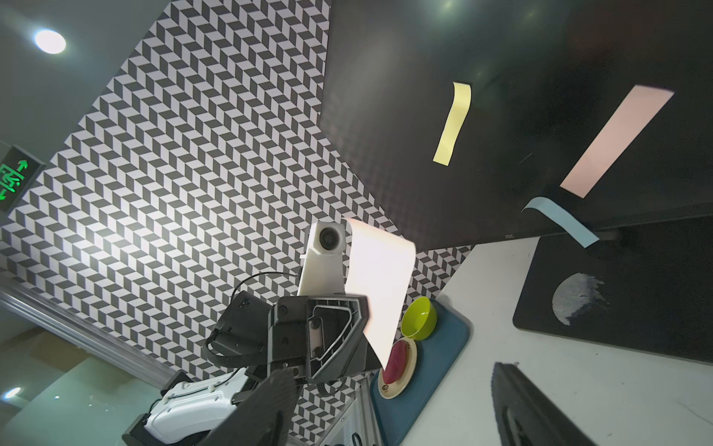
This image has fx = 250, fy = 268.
**Distance of point [510, 94] from the lens? (Unit: centimetres)**
20.2 centimetres

**Could you tell me how far apart point [241, 272] and point [86, 207] really are? (Unit: centimetres)**
35.4 centimetres

**Straight-line distance, point [524, 211] to point [395, 419]? (Unit: centimetres)**
49.0 centimetres

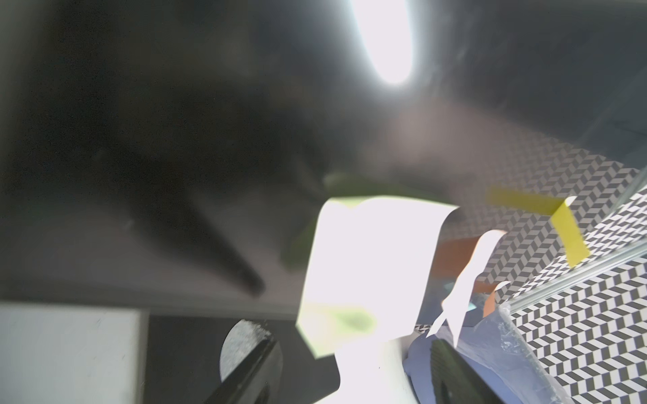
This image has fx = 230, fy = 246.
**Distance of point [543, 100] from the lens? (Unit: centimetres)**
9.2 centimetres

**Could you tell me how far apart point [560, 334] and point [567, 234] really are? (Unit: centimetres)**
81.9 centimetres

**Straight-line distance, point [483, 211] to point [539, 180]? (Unit: centimetres)**
4.7 centimetres

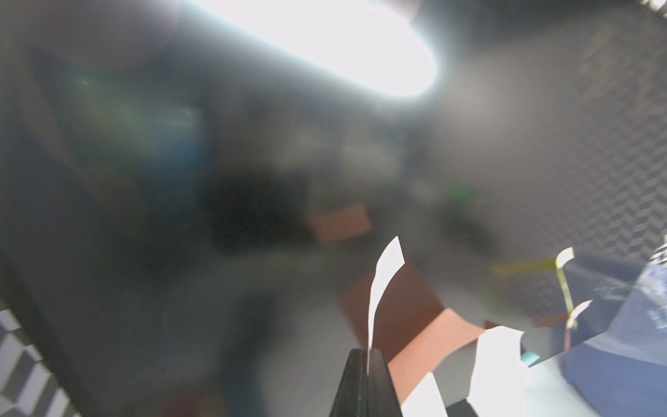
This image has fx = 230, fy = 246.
**Distance of point [291, 79] from the lens? (Unit: centimetres)**
9.2 centimetres

**Could you tell me how far apart point [488, 152] and point [620, 117] really are? (Unit: centimetres)**
13.7 centimetres

**Straight-line distance, point [489, 348] to point [528, 234]? (Unit: centimetres)**
12.6 centimetres

